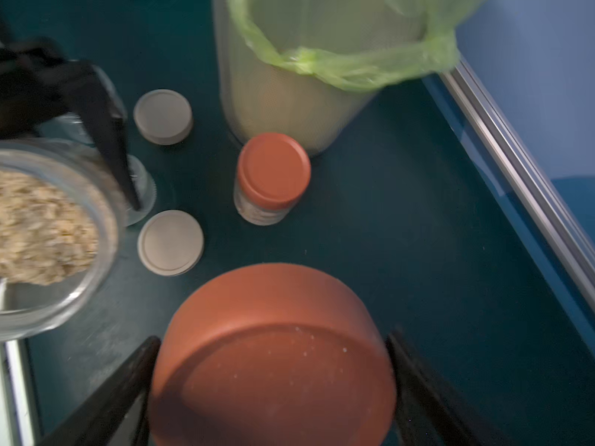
Am I, at my fingertips, closer than 0.05 meters to the rust-orange lid? (yes/no)
=> yes
